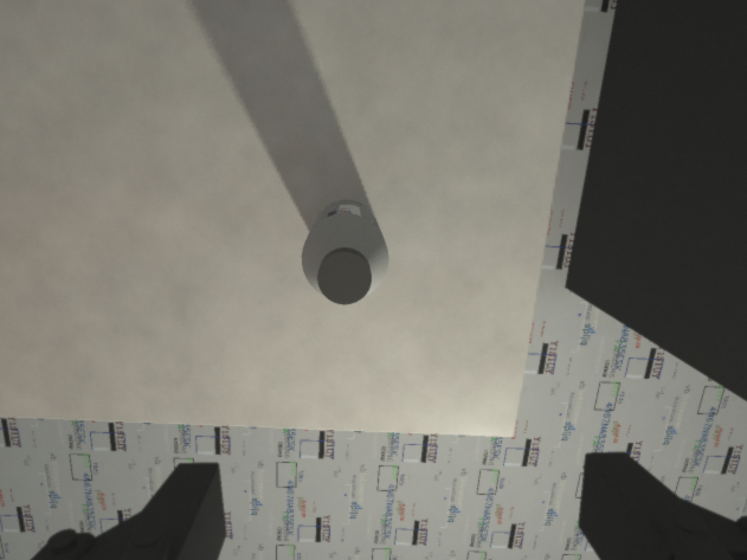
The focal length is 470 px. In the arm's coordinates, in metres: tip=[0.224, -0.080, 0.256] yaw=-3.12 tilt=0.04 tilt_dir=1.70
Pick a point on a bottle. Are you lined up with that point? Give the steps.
Bottle: at (345, 263)
Going straight down, the gripper lands at: (369, 284)
Offset right in the picture ≈ -0.014 m
Offset up in the picture ≈ 0.020 m
Picture right, in the arm's axes = (cos(yaw), sin(yaw)) = (cos(-3.12), sin(-3.12)) = (-1.000, -0.022)
Picture up, in the arm's axes = (-sin(yaw), cos(yaw)) = (0.022, -1.000)
Move = offset right × picture right + offset up × picture up = -0.014 × (-1.000, -0.022) + 0.020 × (0.022, -1.000) = (0.014, -0.020) m
New position = tip + move = (0.224, -0.080) + (0.014, -0.020) = (0.238, -0.100) m
Length of the move = √(0.014² + (-0.020)²) = 0.024 m
Lined up (within 0.02 m)? 0.024 ≥ 0.02, so no
